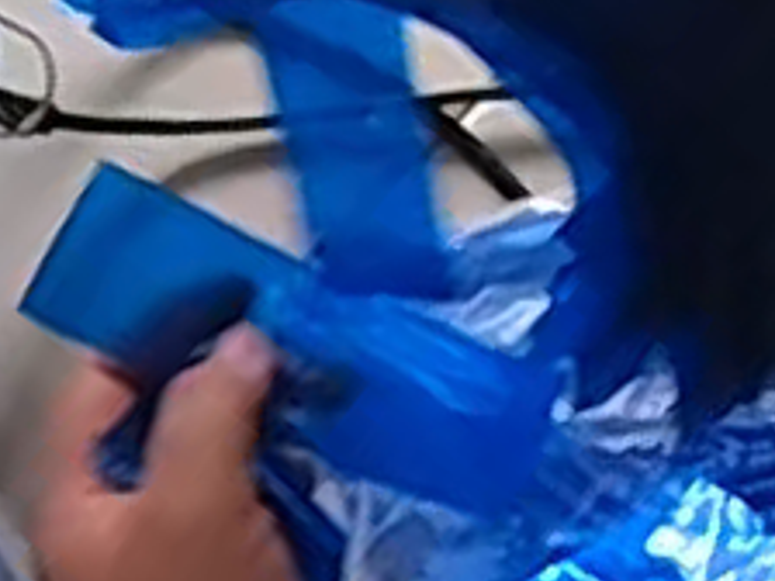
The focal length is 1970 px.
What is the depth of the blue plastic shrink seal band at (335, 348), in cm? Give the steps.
Endpoints: (47, 247), (535, 477)
Physical span ≈ 12.2 cm
Span in pixels = √((535 − 47)² + (477 − 247)²) = 539 px
Distance from the camera = focal length × physical span / span in pixels = 1970 × 12.2 / 539 = 44.6 cm
